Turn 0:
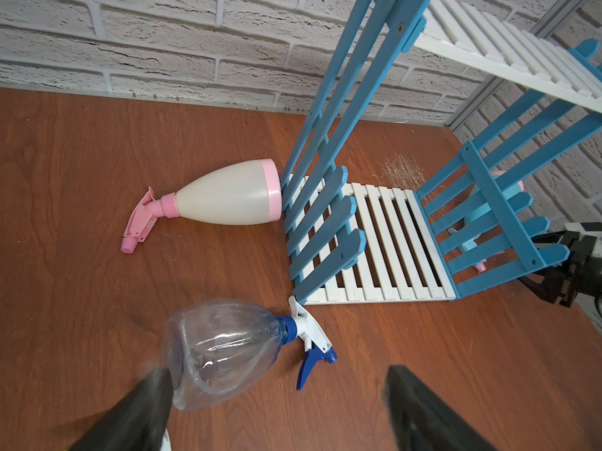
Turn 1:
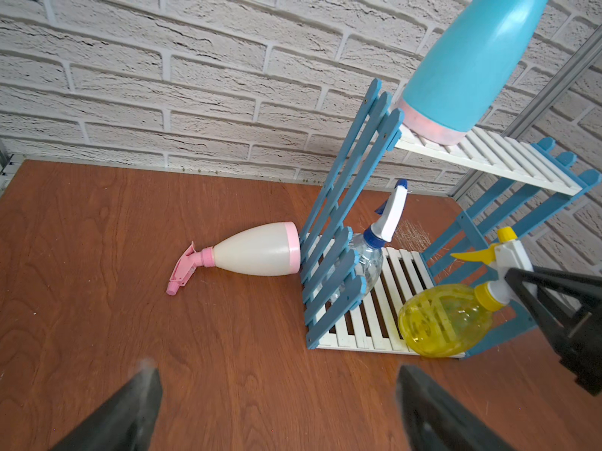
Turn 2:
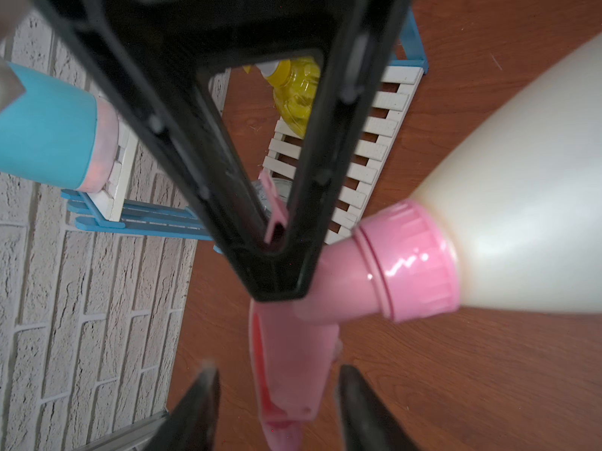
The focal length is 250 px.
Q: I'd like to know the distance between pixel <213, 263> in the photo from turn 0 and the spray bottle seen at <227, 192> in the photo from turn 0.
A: About 9.3 centimeters, straight-line.
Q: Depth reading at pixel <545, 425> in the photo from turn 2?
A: The camera is 25.6 centimeters from pixel <545, 425> in the photo from turn 2.
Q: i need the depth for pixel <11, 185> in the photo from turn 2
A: The camera is 36.4 centimeters from pixel <11, 185> in the photo from turn 2.
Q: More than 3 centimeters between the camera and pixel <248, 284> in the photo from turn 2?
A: Yes.
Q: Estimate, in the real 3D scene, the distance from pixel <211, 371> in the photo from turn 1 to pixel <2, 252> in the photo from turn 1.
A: About 33.4 centimeters apart.
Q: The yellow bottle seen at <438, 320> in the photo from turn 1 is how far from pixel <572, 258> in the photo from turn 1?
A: They're about 56.0 centimeters apart.
